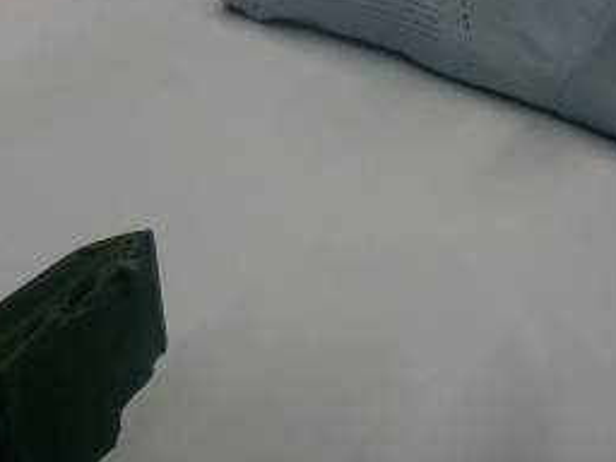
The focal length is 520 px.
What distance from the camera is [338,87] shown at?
27.5cm

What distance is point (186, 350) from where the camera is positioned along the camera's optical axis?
0.557 ft

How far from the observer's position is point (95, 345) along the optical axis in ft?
0.25

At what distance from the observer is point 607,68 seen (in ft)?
0.76

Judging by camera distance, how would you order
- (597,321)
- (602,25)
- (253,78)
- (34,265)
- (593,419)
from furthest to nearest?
(253,78)
(602,25)
(34,265)
(597,321)
(593,419)

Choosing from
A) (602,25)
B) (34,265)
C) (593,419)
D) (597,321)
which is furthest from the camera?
(602,25)

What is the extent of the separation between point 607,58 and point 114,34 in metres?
0.27

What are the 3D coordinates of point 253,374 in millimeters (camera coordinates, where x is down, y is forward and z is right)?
(44, 163, -16)

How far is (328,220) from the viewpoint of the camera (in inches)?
8.18

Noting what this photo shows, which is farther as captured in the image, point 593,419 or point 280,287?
point 280,287

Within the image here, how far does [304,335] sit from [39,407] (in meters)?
0.11

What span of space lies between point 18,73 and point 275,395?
9.00 inches

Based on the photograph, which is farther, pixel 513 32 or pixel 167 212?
pixel 513 32

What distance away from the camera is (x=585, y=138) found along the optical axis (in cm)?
24.3

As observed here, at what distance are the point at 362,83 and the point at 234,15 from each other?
10.7 cm

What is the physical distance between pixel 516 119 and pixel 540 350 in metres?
0.14

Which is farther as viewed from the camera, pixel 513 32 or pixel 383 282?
pixel 513 32

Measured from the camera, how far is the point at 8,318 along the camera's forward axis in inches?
2.72

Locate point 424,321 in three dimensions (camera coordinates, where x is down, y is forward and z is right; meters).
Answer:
(0.031, 0.173, 0.040)

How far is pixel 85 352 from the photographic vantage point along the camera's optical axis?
74mm

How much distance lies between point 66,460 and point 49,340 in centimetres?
1.7

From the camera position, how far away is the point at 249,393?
0.16 metres

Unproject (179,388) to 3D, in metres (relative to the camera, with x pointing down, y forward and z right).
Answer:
(0.047, 0.161, -0.038)
